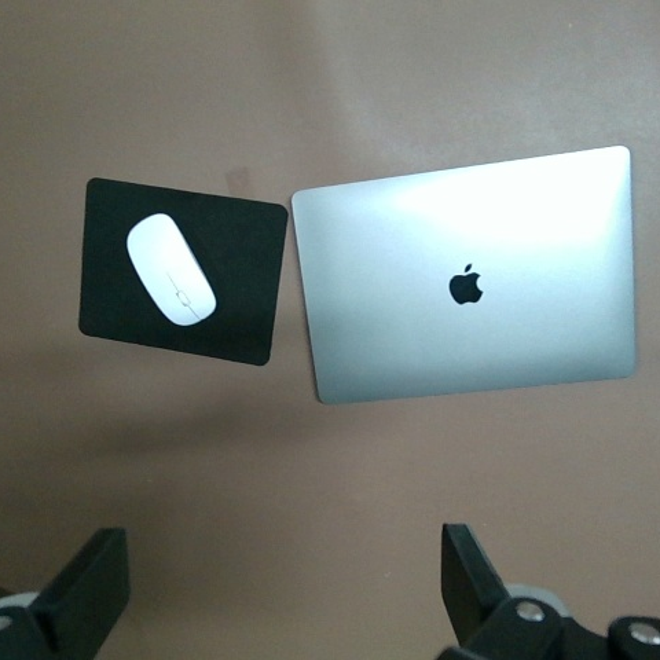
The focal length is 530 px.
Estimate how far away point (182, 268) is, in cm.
51.5
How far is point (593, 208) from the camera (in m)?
0.473
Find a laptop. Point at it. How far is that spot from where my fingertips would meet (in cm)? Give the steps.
Where the fingertips would meet: at (287, 537), depth ~ 16.4 cm
Laptop: at (483, 275), depth ~ 49.6 cm
Ahead = object depth - fingertip depth = 49.6 - 16.4 = 33.2 cm
Right of the fingertips ~ 16.2 cm
Down from the fingertips ~ -11.8 cm
Straight-line distance = sqrt(ahead**2 + right**2 + down**2) = sqrt(33.2**2 + 16.2**2 + (-11.8)**2) = 38.8 cm
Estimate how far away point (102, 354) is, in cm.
56.5
